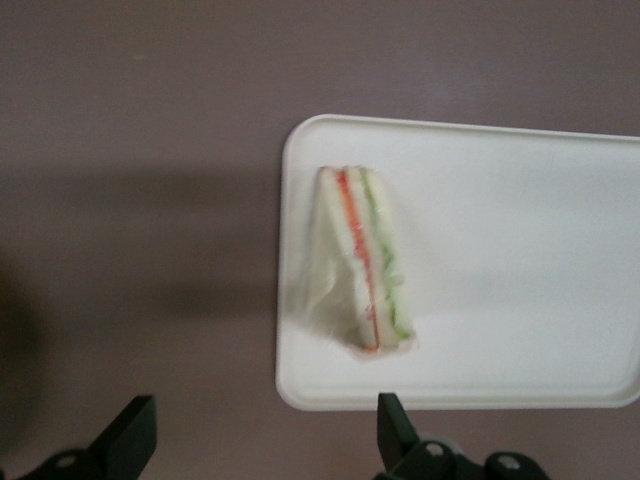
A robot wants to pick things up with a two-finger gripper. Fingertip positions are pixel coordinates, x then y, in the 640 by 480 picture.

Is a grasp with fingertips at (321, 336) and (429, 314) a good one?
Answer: Yes

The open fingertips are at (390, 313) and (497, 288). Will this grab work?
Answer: No

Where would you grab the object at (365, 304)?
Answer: [[324, 290], [419, 275]]

